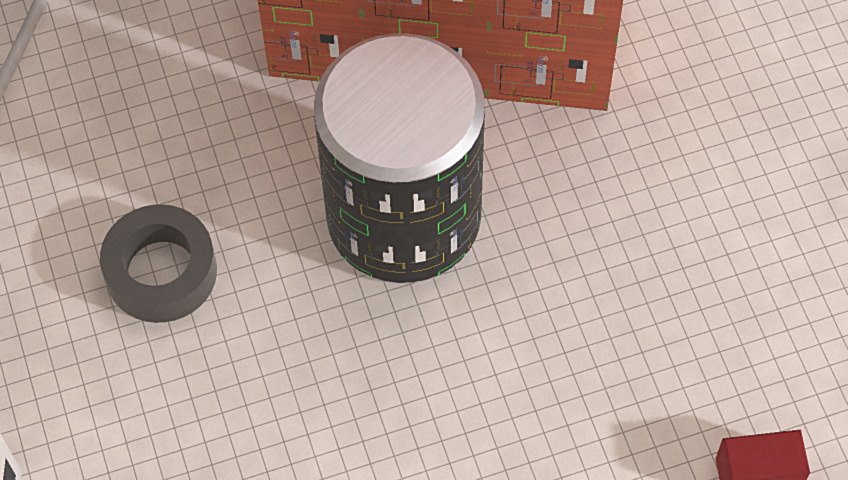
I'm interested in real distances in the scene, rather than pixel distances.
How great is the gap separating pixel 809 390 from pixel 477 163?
0.618 ft

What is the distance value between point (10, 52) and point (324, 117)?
0.715 ft

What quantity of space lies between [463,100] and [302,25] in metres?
0.12

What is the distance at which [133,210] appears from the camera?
0.93 m

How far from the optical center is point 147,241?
0.94m

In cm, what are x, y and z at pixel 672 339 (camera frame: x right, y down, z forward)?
(11.6, 4.6, 92.1)

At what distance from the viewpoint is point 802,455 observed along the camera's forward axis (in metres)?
0.86

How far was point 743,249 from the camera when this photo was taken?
941 mm

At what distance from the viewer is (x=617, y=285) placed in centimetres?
93.4

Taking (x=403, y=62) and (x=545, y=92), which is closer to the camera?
(x=403, y=62)

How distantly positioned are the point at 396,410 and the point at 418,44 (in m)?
0.17

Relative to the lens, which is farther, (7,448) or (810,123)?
(810,123)

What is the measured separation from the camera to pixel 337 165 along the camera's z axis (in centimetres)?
85.0

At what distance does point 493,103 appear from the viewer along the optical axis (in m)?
0.98

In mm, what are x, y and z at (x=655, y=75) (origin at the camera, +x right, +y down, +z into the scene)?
(115, -82, 985)

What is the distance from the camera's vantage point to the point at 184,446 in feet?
2.95

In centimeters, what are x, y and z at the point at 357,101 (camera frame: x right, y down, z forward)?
(-2.9, -6.0, 85.2)

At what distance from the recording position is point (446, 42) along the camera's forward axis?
93.7 centimetres

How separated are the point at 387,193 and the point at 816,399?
224 mm

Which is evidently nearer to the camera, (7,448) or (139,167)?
(7,448)

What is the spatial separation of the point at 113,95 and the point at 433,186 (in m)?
0.21
